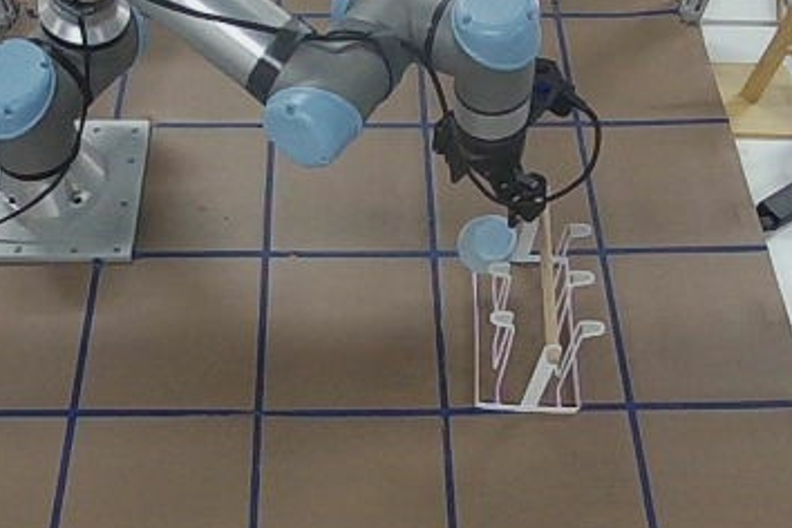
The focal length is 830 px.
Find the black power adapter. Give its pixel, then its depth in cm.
(788, 202), 128.5 cm
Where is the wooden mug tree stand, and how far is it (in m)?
(770, 95), 1.399 m
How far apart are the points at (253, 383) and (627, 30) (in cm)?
87.9
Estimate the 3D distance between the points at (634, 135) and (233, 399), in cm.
73.9
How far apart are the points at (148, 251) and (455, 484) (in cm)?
53.8
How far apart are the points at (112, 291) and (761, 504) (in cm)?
88.0
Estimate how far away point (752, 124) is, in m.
1.384
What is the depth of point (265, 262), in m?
1.174
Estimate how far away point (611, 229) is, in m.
1.196
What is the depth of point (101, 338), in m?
1.116
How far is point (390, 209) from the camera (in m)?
1.220
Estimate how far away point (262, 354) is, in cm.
110.2
